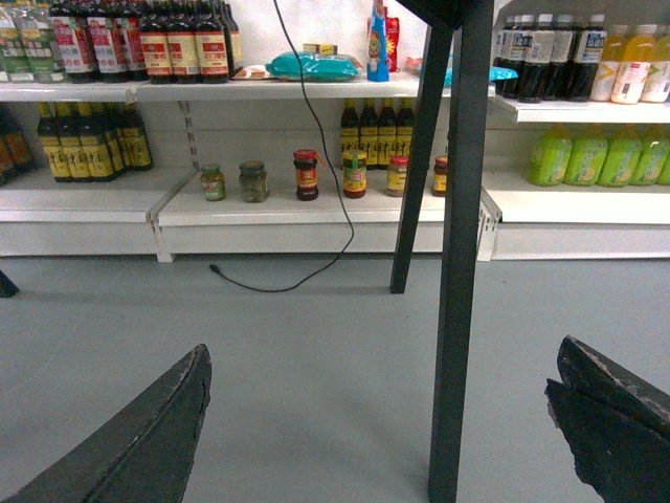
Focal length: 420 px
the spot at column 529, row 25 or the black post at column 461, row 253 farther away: the spot at column 529, row 25
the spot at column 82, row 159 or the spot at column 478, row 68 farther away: the spot at column 82, row 159
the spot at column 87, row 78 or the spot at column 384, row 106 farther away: the spot at column 384, row 106
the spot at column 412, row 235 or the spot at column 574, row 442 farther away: the spot at column 412, row 235
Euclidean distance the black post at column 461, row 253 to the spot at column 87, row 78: 114 cm
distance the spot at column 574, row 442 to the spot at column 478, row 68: 47 cm
